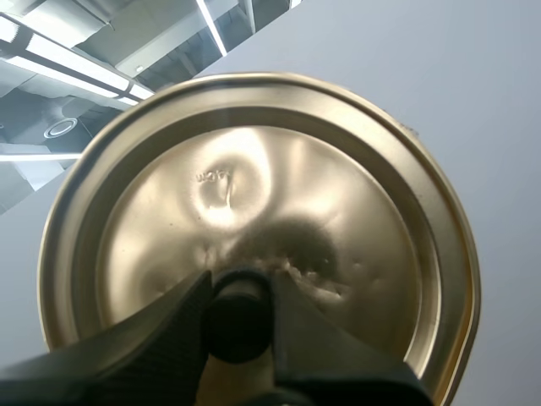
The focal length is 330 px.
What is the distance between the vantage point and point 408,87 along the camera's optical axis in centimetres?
31.1

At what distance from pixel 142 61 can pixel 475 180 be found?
2199mm

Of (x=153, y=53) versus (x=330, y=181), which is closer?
(x=330, y=181)

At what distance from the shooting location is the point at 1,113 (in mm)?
1991

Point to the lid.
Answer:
[254,187]

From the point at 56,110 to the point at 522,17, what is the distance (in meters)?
2.423

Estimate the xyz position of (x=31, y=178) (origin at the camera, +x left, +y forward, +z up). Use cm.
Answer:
(165.9, 220.3, 15.8)

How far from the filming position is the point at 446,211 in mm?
134

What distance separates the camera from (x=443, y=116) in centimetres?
31.1

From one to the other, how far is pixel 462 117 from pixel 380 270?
0.242 meters

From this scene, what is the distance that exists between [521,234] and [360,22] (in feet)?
0.801

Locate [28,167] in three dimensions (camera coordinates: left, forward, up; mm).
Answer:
(1674, 2193, 231)

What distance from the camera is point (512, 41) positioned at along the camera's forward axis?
1.016 feet

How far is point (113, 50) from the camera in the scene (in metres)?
1.888

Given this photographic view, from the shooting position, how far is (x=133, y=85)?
191.6cm

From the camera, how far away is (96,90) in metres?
1.807

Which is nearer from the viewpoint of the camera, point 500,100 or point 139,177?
point 139,177

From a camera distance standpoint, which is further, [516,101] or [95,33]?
[95,33]
